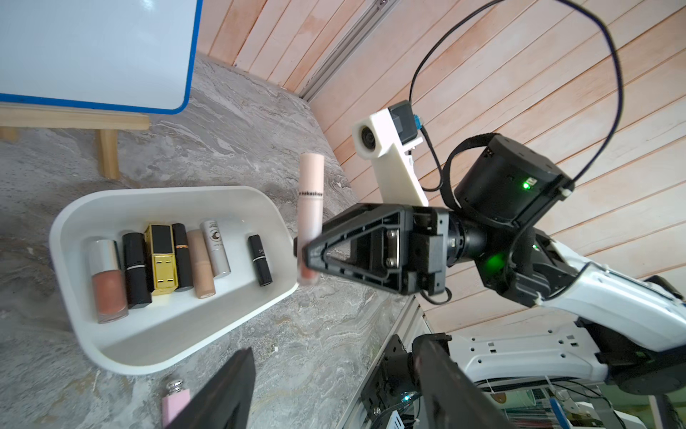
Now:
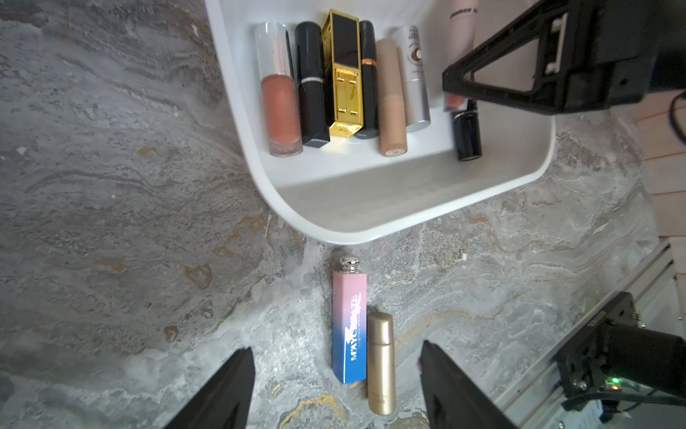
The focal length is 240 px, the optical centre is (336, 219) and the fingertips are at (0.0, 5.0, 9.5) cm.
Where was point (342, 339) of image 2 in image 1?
out of view
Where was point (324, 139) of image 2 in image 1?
[147, 302]
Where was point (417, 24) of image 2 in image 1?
[216, 218]
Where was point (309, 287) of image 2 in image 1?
[138, 420]
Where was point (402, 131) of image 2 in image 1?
[210, 281]
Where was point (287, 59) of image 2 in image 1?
[115, 258]
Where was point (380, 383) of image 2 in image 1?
out of view
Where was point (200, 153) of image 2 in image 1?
[27, 340]
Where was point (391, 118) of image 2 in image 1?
[201, 275]
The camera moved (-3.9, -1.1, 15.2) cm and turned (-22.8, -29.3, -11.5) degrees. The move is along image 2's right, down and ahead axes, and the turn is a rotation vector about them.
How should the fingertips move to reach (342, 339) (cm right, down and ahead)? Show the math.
Match in image 1: out of view, so can't triangulate
Depth by eye ~ 16.4 cm
Right of the camera ~ 0.4 cm
Down from the camera ~ 7.6 cm
From the fingertips = (right, down, depth) - fingertips = (0.4, 7.6, 16.4) - (0.0, 5.0, 9.5) = (0.4, 2.6, 6.9) cm
Between the fingers? no
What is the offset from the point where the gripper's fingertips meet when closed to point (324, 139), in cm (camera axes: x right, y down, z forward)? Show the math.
Match in image 1: (147, 302)
Lens distortion: small, but non-square pixels can throw off triangulation
Depth by eye ~ 16.2 cm
Right of the camera ~ -0.8 cm
Down from the camera ~ -5.1 cm
From the fingertips = (right, down, depth) - fingertips = (-0.8, -5.1, 16.2) - (0.0, 5.0, 9.5) = (-0.8, -10.1, 6.7) cm
Between the fingers? no
